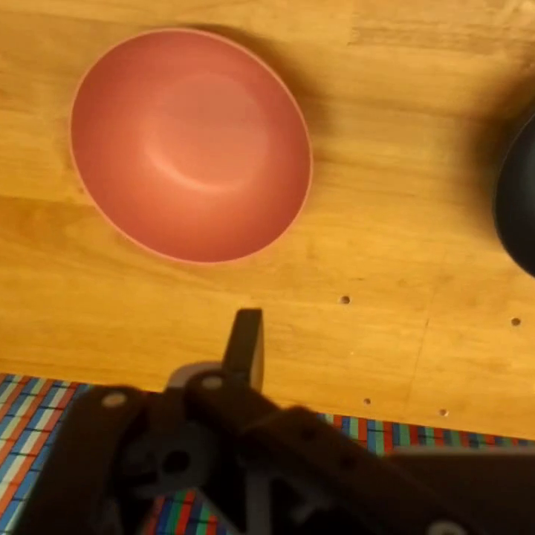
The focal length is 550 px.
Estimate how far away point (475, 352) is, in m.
0.537
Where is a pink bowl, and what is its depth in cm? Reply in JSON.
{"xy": [190, 143], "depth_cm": 44.5}
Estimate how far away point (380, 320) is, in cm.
52.7
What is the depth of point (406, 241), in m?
0.478
